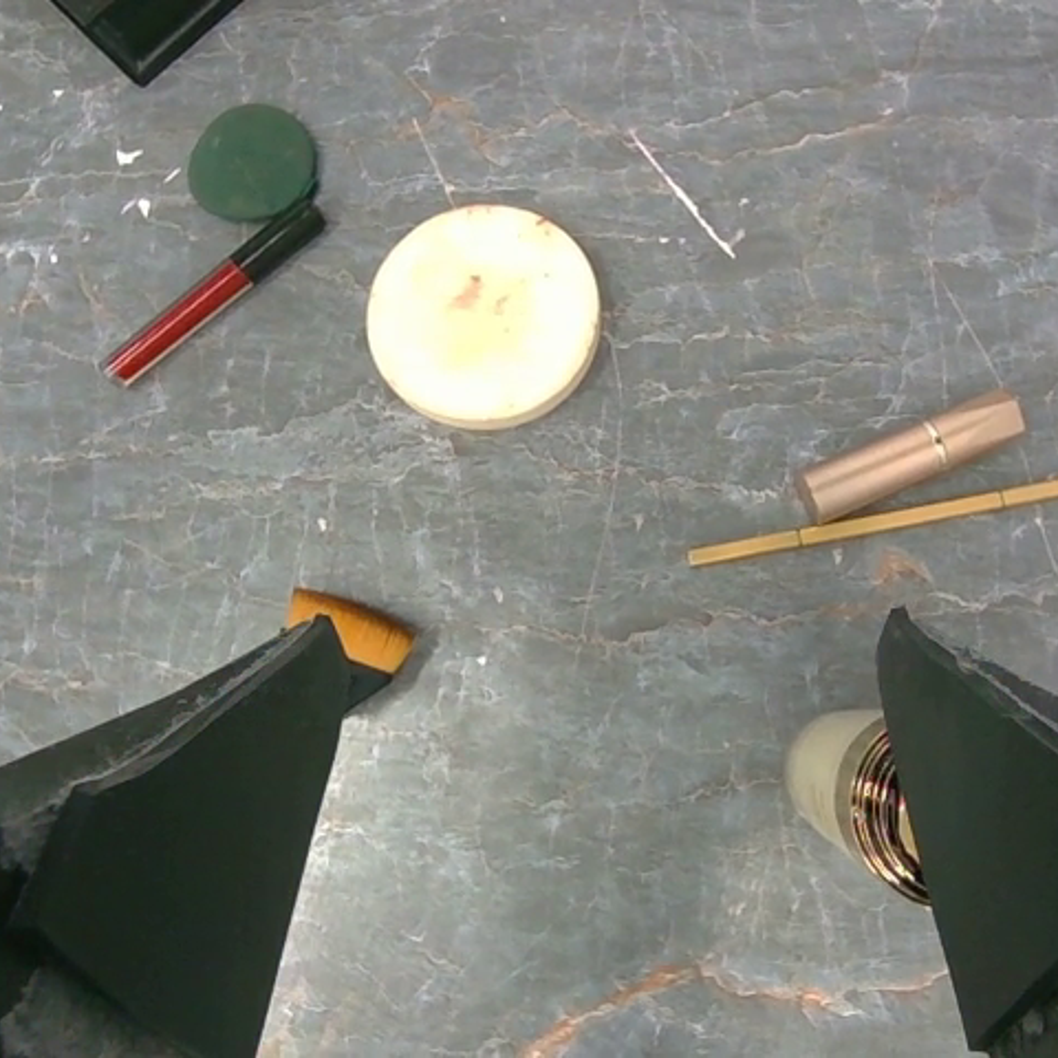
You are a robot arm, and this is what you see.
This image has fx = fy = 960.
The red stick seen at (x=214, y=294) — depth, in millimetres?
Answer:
369 mm.
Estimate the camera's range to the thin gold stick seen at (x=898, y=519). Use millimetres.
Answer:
340 mm.
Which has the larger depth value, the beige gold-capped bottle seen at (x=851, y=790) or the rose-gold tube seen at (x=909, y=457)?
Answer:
The rose-gold tube.
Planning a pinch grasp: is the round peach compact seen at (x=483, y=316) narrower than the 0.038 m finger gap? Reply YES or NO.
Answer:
NO.
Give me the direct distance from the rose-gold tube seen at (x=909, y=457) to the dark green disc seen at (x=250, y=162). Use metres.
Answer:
0.283 m.
